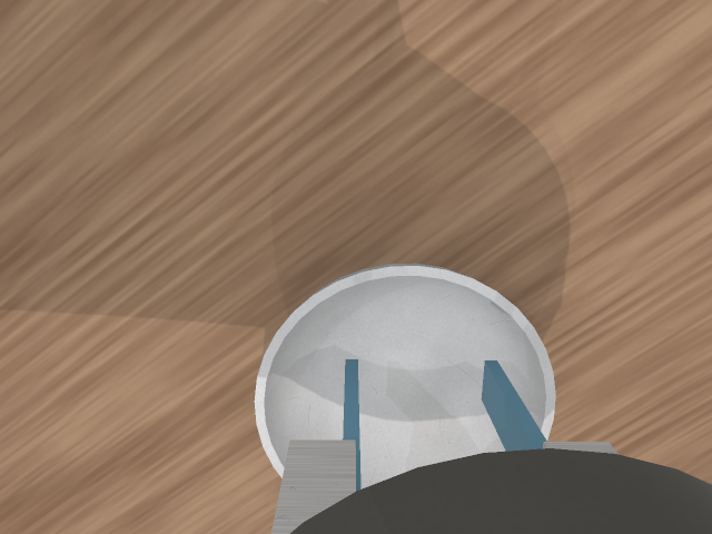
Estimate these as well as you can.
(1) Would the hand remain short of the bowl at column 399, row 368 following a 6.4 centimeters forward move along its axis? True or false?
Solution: False.
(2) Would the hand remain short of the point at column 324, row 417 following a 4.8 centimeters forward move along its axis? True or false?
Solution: False.
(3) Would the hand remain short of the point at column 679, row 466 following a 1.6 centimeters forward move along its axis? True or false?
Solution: True.
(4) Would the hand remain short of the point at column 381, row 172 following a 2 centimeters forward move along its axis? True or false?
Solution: True.
